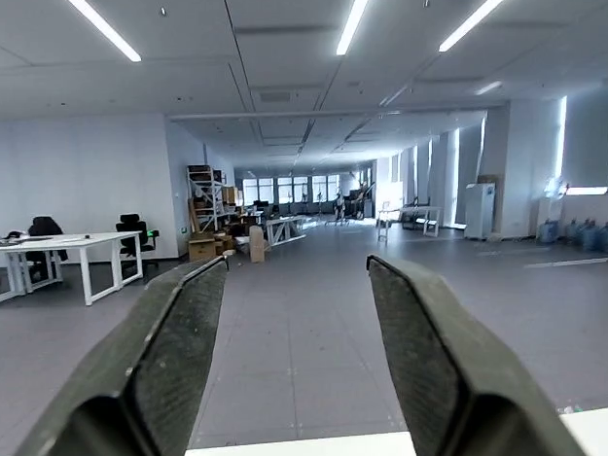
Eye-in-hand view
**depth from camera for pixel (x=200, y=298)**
about 3.1 in

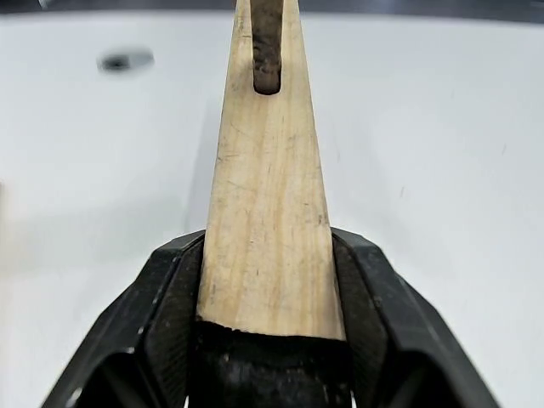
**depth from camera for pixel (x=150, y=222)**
about 7.0 in

